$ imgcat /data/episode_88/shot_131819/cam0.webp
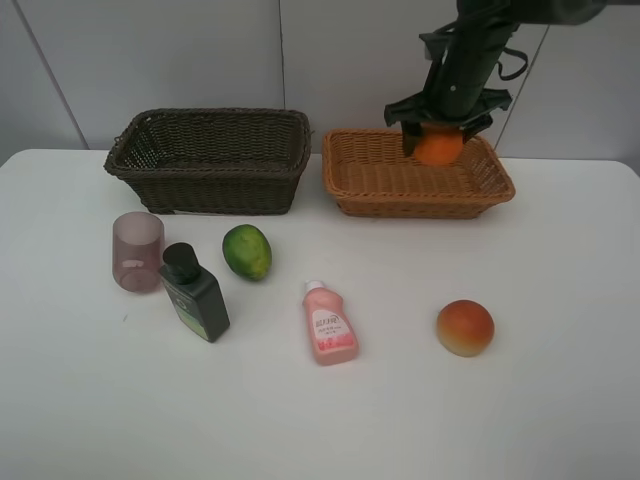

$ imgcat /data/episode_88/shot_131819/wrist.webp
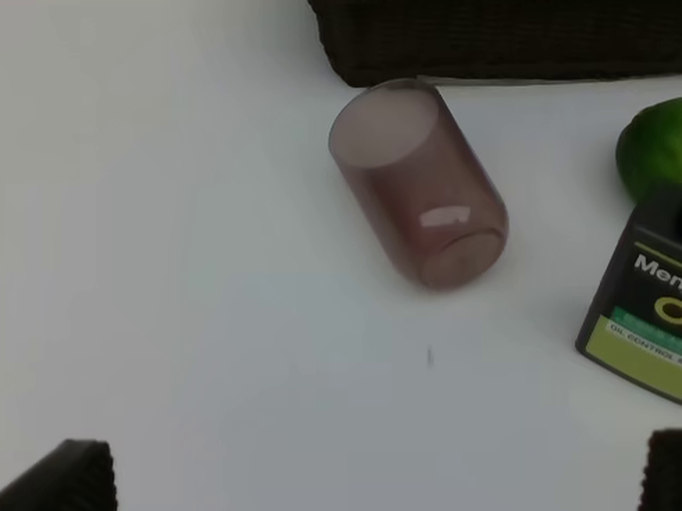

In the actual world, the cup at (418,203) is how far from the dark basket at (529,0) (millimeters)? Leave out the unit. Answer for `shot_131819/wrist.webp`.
149
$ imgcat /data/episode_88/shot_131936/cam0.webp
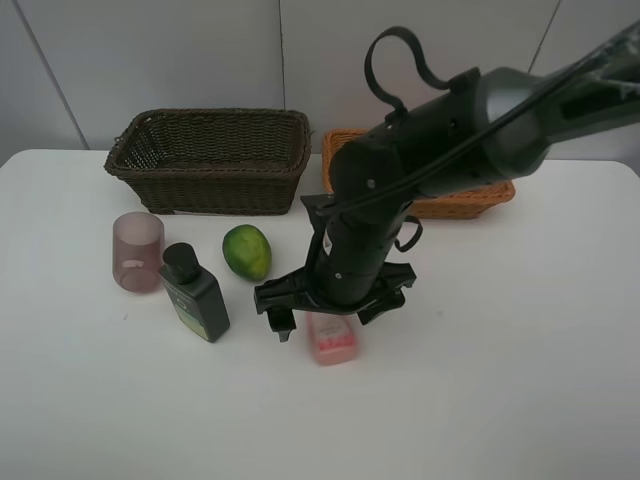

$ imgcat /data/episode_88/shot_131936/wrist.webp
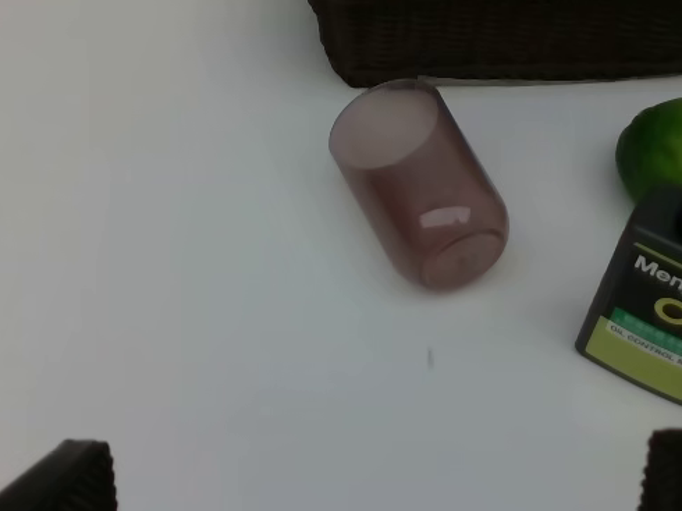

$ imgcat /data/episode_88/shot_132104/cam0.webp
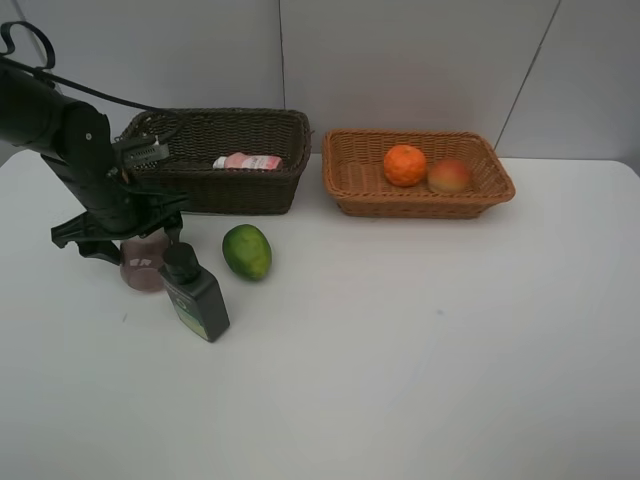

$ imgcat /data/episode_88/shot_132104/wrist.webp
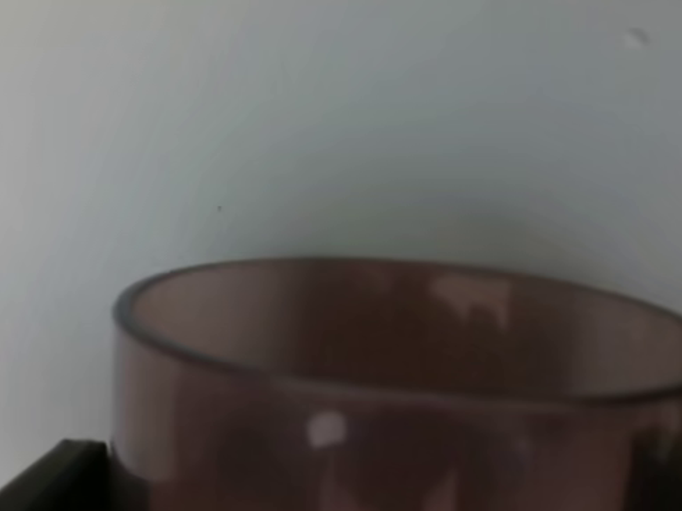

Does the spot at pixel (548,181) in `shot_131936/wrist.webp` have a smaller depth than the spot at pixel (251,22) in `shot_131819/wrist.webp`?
yep
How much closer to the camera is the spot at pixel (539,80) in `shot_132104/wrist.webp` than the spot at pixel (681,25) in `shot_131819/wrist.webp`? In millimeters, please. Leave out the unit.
350
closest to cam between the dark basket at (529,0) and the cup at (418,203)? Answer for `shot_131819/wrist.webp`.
cup
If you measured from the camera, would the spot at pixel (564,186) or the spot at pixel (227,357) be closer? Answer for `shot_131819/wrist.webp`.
spot at pixel (227,357)
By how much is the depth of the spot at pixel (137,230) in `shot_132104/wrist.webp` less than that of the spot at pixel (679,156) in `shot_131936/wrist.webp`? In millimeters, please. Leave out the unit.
294
